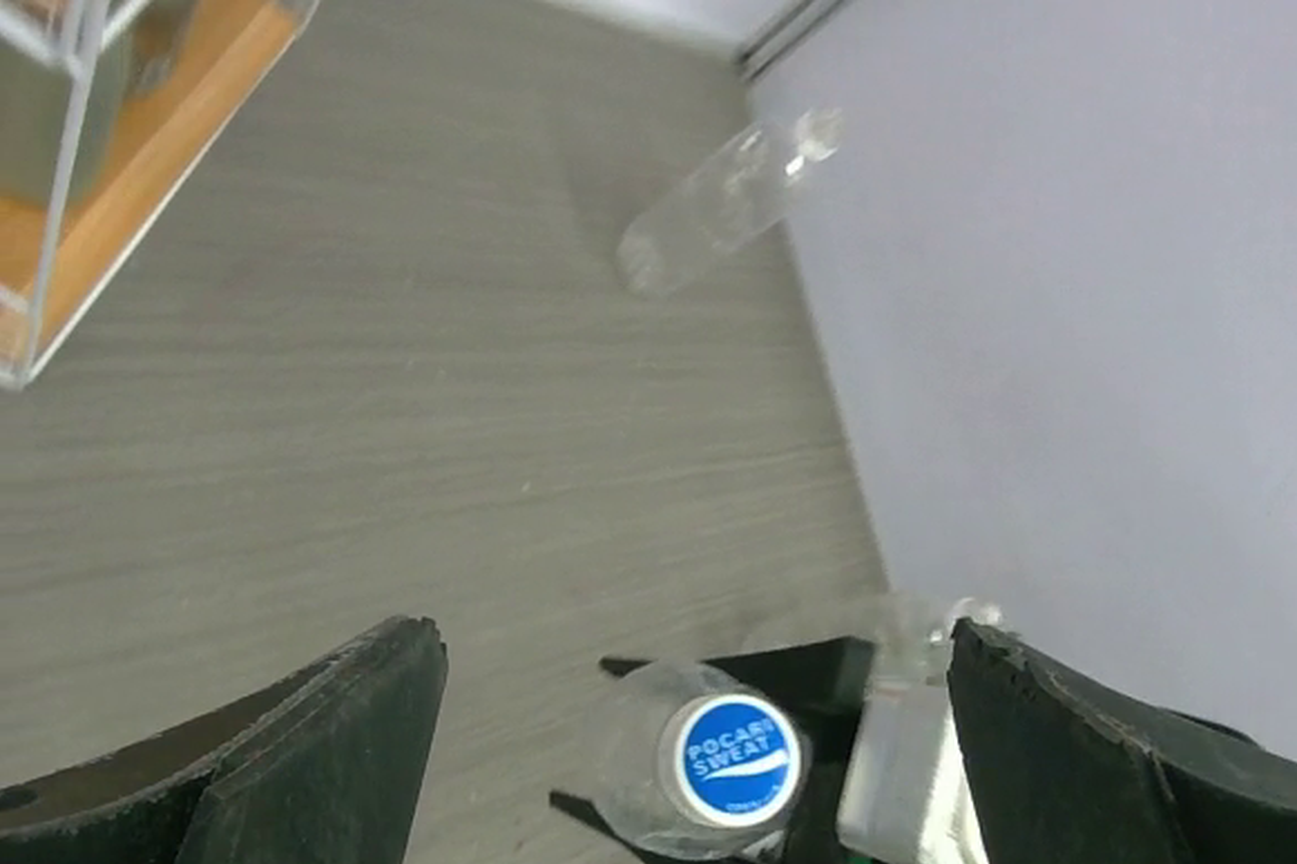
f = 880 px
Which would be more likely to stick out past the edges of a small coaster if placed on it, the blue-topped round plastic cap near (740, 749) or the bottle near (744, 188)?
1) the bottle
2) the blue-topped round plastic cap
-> 1
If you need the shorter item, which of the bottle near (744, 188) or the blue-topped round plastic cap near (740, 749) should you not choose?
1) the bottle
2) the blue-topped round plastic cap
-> 1
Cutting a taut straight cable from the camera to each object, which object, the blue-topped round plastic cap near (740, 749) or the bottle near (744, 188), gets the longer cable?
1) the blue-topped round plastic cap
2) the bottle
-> 2
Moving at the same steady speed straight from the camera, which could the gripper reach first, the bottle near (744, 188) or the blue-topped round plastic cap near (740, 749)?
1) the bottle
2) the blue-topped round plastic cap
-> 2
